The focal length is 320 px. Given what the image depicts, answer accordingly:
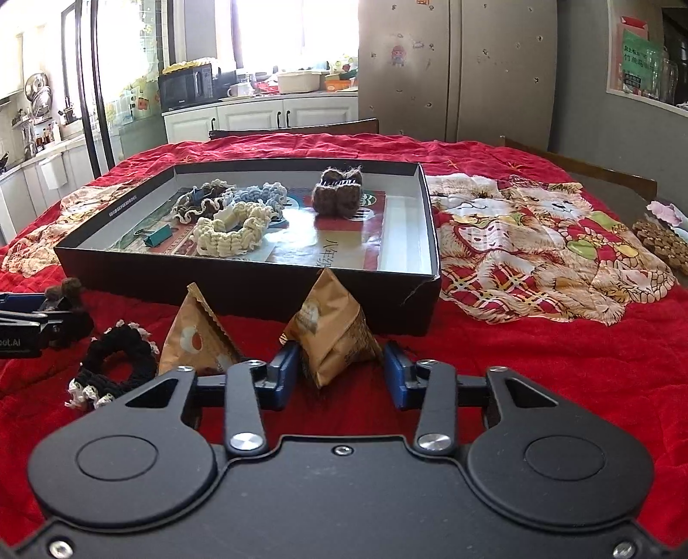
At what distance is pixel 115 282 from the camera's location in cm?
20.3

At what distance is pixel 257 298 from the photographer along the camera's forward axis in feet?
0.593

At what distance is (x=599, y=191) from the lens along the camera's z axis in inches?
18.78

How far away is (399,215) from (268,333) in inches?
6.74

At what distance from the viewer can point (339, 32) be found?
5.624 feet

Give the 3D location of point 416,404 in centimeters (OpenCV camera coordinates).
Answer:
(2.4, 4.2, 9.3)

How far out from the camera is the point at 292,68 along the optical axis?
1.850m

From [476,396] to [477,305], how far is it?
12.2 centimetres

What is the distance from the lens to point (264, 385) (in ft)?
0.302

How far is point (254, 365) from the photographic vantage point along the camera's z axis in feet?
0.310

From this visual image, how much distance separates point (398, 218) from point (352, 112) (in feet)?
5.129

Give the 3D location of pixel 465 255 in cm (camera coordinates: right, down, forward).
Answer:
(10.0, -1.2, 24.7)

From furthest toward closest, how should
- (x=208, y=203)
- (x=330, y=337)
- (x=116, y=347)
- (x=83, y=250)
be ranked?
(x=208, y=203), (x=83, y=250), (x=116, y=347), (x=330, y=337)

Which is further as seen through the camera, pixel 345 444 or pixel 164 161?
pixel 164 161

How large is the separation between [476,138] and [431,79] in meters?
0.328

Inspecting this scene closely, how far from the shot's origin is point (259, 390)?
90 millimetres

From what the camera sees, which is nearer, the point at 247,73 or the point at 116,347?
the point at 116,347

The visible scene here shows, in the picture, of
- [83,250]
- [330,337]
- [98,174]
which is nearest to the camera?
[330,337]

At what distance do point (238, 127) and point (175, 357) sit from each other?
6.385ft

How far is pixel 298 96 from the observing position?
1.616 meters

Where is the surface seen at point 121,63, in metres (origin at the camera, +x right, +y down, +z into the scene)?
(-1.446, -1.361, 1.397)

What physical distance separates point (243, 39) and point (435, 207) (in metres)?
2.356

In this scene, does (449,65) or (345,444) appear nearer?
(345,444)
